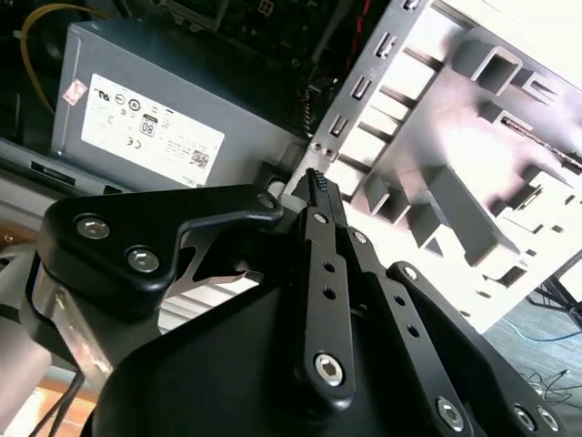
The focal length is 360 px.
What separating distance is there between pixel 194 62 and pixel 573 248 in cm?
47.2

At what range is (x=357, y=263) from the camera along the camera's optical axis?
11.1 centimetres

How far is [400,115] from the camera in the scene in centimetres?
35.6

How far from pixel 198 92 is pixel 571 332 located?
7.054 ft

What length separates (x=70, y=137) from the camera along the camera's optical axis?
8.45 inches

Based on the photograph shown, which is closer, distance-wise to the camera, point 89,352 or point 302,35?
point 89,352

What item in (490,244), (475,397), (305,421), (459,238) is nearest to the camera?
(305,421)

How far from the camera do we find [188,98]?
20.0 cm

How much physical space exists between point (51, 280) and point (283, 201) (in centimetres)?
7.8

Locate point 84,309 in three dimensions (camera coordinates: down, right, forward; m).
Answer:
(0.019, -0.042, 0.072)

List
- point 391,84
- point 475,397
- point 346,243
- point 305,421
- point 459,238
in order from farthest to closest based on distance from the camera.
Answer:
point 391,84 → point 459,238 → point 346,243 → point 475,397 → point 305,421

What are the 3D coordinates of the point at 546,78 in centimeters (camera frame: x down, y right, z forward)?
(-11.7, 22.0, 30.5)

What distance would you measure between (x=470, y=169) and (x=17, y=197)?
1.289 ft

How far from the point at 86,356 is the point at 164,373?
0.080 feet

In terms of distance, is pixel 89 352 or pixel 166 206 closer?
pixel 89 352

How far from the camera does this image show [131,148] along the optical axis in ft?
0.712

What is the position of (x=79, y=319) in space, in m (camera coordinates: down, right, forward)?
(0.021, -0.042, 0.072)

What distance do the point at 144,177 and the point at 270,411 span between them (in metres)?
0.196

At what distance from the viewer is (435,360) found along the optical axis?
0.260 ft

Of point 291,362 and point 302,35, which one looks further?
point 302,35

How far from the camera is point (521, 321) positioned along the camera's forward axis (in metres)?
1.676

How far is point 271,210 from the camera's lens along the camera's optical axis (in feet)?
0.372

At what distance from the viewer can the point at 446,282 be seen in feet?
1.533
